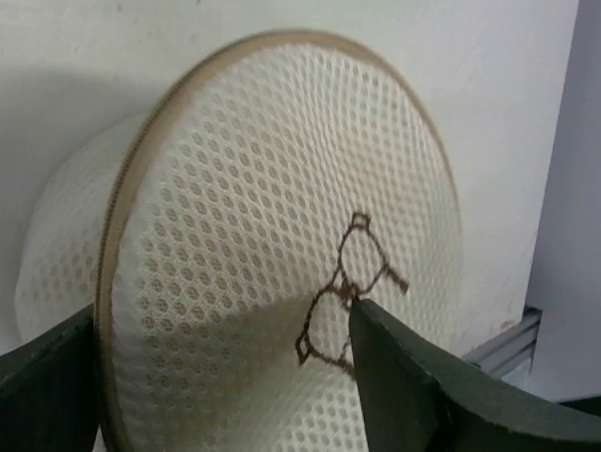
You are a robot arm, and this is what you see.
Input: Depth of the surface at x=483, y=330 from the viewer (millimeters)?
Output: 630 millimeters
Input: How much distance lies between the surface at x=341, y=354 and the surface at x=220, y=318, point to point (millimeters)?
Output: 49 millimeters
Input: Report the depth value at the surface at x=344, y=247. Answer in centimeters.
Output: 16.7 centimeters
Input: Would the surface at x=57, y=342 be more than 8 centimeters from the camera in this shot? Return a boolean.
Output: true
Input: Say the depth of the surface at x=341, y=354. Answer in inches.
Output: 6.7 inches
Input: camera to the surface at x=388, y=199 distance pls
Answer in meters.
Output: 0.181 meters
